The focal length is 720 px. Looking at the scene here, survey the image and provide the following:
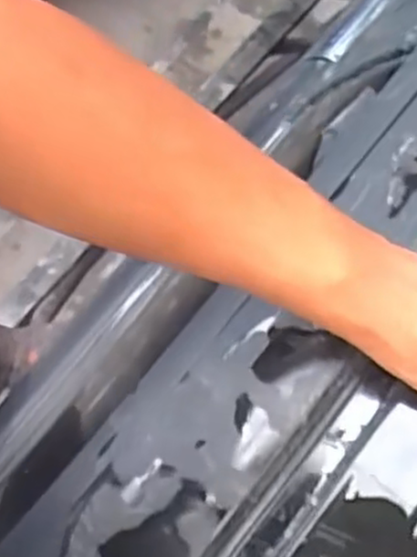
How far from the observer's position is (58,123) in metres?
0.27

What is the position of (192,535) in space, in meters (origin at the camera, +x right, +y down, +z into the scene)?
(-0.007, 0.120, 0.353)

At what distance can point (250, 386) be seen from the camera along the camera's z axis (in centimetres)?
36.9

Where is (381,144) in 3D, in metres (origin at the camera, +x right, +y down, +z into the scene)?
(0.101, -0.078, 0.409)

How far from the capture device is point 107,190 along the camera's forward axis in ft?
0.92

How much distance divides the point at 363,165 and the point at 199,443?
0.18 meters

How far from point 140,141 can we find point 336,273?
99 mm

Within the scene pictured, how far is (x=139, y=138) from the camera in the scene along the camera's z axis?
276mm

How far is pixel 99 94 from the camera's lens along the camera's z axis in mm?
269

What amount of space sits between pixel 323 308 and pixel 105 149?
0.369 feet

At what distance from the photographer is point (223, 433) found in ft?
1.19

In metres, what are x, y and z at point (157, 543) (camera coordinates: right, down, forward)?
(-0.024, 0.124, 0.357)

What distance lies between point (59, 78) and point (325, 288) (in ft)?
0.44

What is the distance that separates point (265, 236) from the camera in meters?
0.30

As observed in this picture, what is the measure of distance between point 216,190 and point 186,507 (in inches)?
6.32

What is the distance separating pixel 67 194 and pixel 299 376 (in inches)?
5.93

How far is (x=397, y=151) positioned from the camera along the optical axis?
398mm

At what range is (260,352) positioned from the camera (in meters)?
0.38
